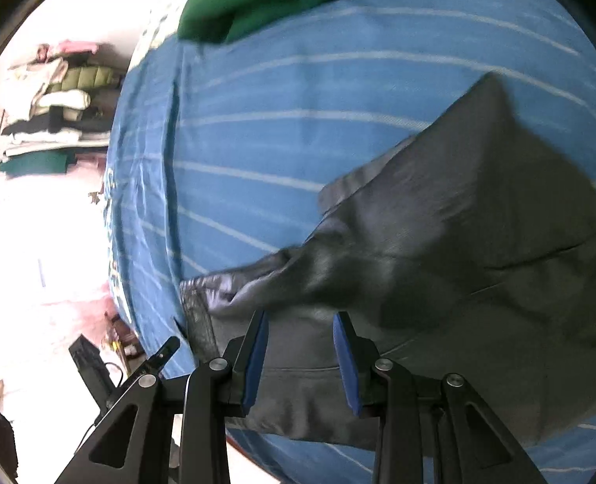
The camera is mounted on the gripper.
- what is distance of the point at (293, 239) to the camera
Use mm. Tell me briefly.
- The distance between the lens and the point at (293, 239) is 242mm.
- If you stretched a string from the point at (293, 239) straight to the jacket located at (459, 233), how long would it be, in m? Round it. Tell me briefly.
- A string stretched from the point at (293, 239) to the jacket located at (459, 233) would measure 0.15m.
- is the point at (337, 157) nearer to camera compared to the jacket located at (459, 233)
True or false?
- False
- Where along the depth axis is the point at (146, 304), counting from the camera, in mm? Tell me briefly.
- The z-distance from the camera to the point at (146, 304) is 514mm.
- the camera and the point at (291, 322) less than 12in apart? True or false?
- True
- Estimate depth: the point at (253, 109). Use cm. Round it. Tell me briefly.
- The z-distance from the camera to the point at (253, 109) is 25cm.
